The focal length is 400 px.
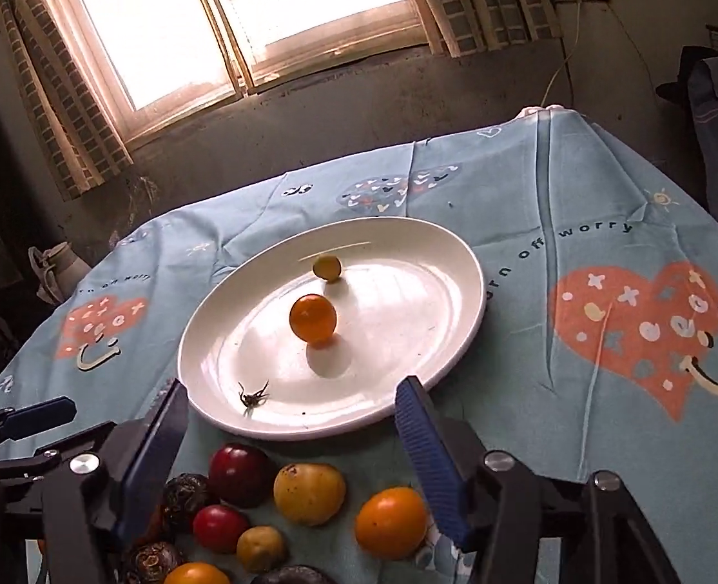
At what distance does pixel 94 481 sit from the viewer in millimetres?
60

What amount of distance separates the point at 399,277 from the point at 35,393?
1.455 feet

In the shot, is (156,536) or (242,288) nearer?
(156,536)

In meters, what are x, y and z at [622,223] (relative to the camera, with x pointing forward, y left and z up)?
(0.300, -0.244, 0.059)

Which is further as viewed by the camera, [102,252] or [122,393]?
[102,252]

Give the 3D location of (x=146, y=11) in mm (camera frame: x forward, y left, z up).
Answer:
(916, 651, 924)

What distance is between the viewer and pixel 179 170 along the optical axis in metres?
1.185

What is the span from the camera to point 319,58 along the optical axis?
956 millimetres

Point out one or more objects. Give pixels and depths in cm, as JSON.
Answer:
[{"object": "red plum", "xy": [240, 473], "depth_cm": 21.0}, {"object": "yellow fruit", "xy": [309, 492], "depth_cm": 19.0}]

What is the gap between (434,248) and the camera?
35.0cm

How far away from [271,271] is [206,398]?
6.64 inches

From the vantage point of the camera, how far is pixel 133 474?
0.224ft

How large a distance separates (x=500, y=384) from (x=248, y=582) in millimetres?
191

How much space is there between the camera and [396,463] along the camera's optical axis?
0.218 m

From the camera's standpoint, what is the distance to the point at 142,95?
41.60 inches

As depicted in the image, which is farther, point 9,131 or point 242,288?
point 9,131

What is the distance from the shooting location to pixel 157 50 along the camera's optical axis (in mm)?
1004

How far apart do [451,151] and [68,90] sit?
119.6 cm
